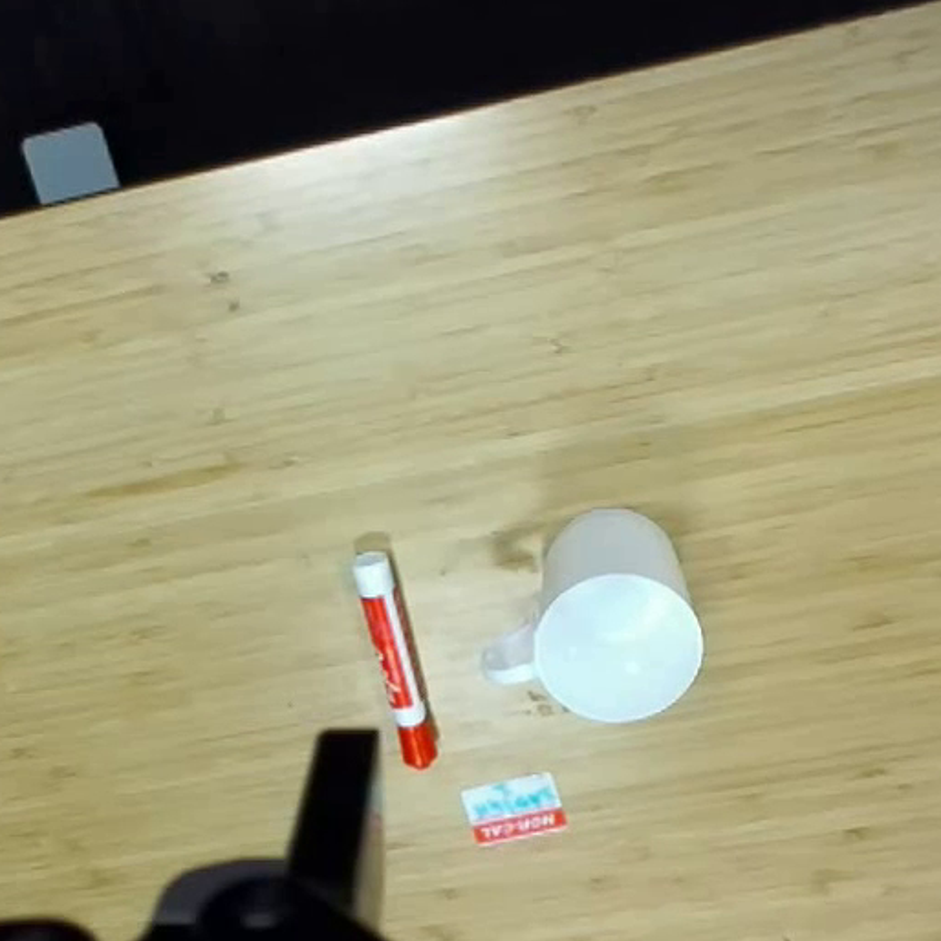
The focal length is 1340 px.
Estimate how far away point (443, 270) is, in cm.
58.5
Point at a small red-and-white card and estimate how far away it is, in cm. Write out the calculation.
Pixel: (513, 806)
Edges: (468, 820), (561, 800)
Span in the image = √((561 - 468)² + (820 - 800)²) = 95 px
Actual span ≈ 5.2 cm
Distance = focal length × actual span / span in the image = 1340 × 5.2 / 95 = 73.3 cm
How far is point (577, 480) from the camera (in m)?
0.631
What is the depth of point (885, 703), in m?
0.685
